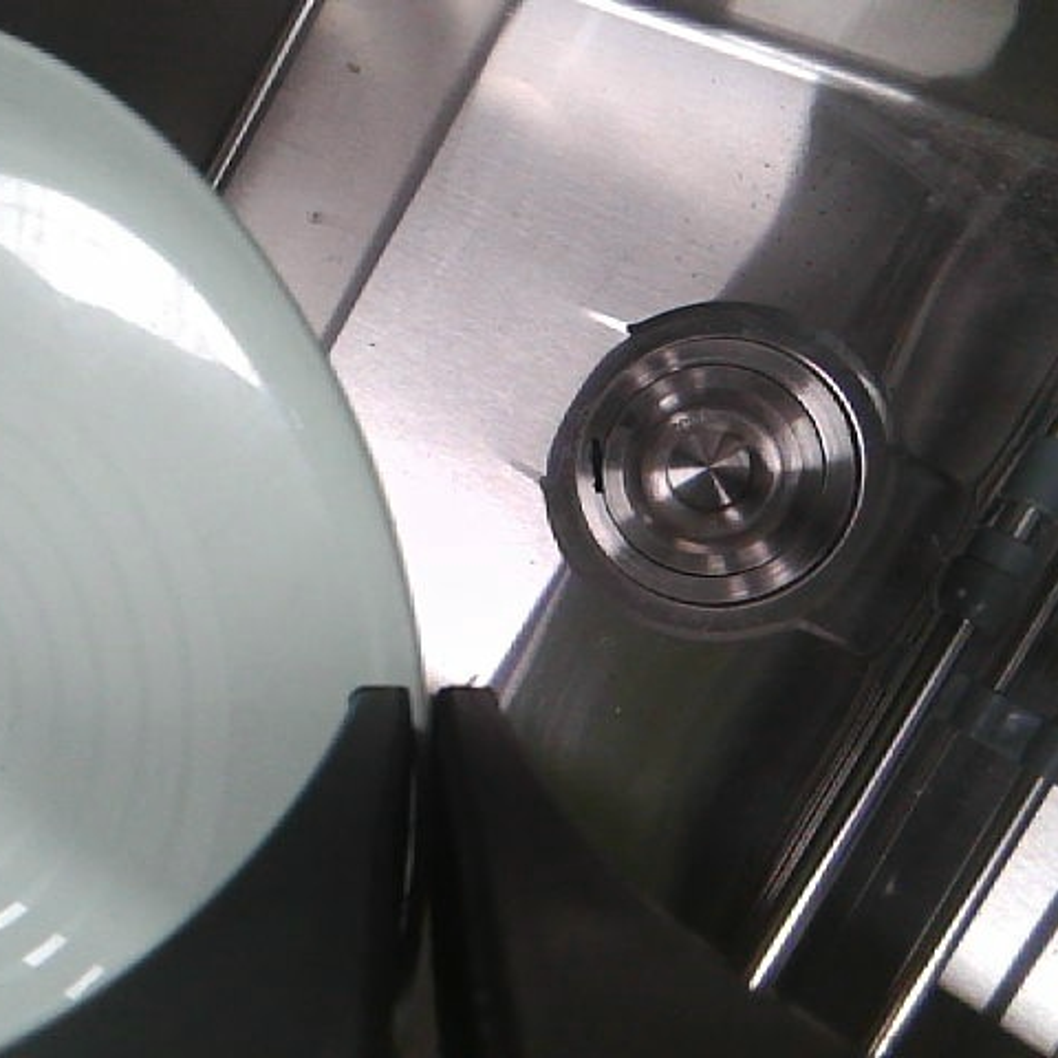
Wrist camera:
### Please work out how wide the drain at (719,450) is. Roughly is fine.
12 centimetres

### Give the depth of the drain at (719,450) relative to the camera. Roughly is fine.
45 centimetres

